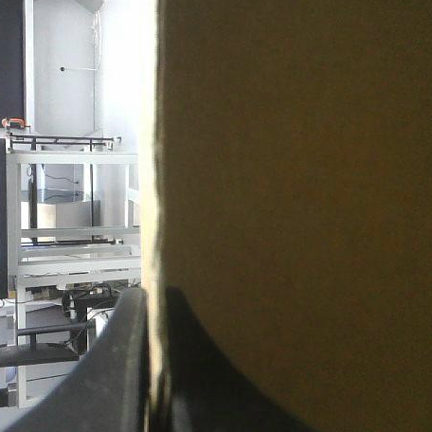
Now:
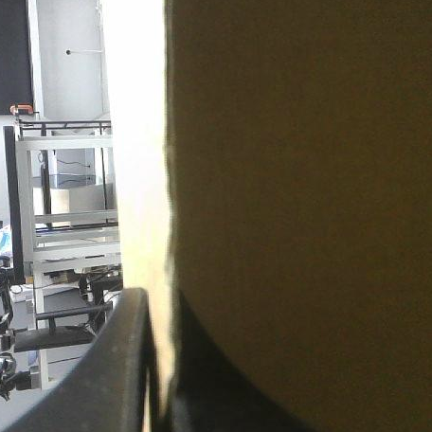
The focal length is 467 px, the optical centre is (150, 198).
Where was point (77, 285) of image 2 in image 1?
[59, 302]
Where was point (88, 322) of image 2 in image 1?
[69, 340]
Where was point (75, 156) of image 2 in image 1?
[63, 172]
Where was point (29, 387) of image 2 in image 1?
[6, 405]
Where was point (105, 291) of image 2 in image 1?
[89, 308]
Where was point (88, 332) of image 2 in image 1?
[69, 349]
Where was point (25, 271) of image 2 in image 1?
[8, 285]
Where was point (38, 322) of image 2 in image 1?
[19, 338]
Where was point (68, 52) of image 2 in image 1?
[62, 69]
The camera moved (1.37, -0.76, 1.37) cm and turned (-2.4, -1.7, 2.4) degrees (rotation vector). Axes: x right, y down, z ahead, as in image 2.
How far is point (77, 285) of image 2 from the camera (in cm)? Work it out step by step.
Same point in image 1: (59, 302)
Lens distortion: small
Without the rotation = (59, 302) rotated by (2.4, 1.7, -2.4) degrees = (78, 285)
Disparity in x = 78 - 77 = 1 px, too small to triangulate
Estimated depth ≈ 340.5 cm
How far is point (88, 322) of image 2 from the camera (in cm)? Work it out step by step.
Same point in image 1: (69, 340)
Lens distortion: small
Without the rotation = (69, 340) rotated by (2.4, 1.7, -2.4) degrees = (90, 321)
Disparity in x = 90 - 88 = 2 px, too small to triangulate
Estimated depth ≈ 297.6 cm
